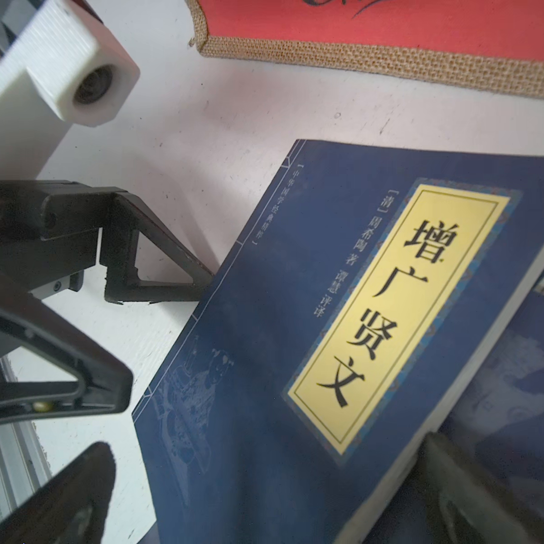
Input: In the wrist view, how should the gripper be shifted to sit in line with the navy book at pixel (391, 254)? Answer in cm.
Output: right 5.4 cm; up 4.7 cm
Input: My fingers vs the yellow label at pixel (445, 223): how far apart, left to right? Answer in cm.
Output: right 6.8 cm
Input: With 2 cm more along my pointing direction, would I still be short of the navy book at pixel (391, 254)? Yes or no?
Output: yes
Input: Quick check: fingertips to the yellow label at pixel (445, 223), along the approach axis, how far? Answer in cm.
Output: 3.8 cm
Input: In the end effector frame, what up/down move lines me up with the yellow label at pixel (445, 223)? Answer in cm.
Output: up 5.9 cm
